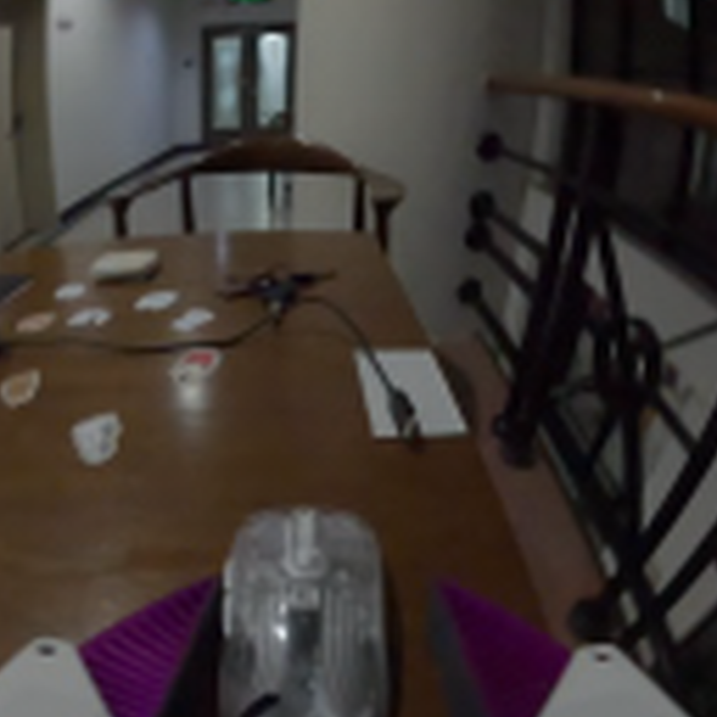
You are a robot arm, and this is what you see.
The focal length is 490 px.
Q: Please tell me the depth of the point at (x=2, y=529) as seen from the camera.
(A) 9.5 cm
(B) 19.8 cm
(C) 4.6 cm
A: (B)
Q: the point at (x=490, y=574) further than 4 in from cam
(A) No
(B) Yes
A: (B)
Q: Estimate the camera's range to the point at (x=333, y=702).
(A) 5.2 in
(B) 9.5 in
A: (A)
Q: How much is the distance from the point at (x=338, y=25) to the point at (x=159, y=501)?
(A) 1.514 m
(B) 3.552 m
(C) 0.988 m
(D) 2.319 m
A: (A)
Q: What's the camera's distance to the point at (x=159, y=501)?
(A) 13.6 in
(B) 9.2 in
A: (B)
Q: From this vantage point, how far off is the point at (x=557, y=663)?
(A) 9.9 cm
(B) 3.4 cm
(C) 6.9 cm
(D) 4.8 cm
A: (A)
